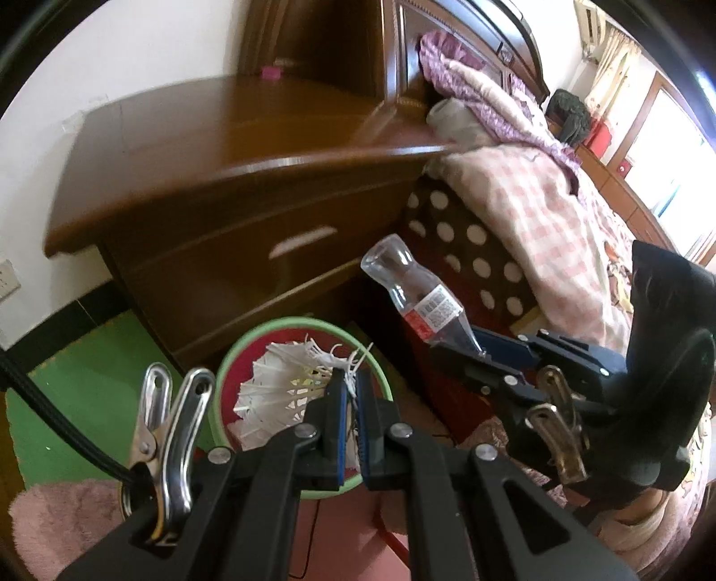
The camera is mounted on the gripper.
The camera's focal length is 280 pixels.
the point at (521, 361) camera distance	13.3 cm
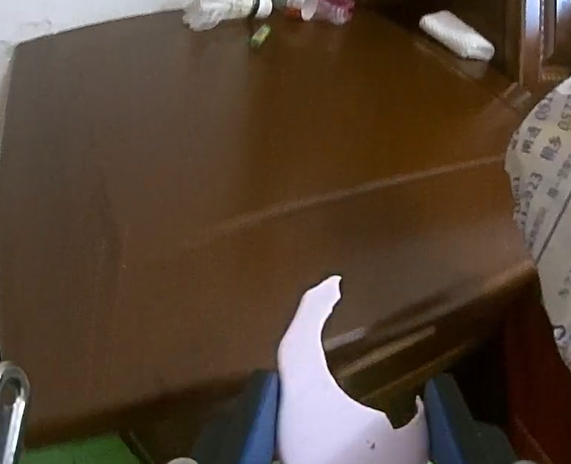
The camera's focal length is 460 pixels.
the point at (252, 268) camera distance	20.1 cm
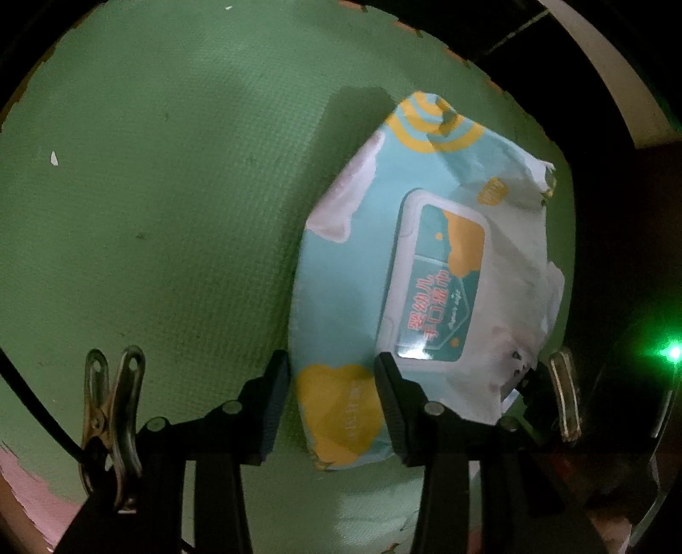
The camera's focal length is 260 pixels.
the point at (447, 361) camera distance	13.6 cm
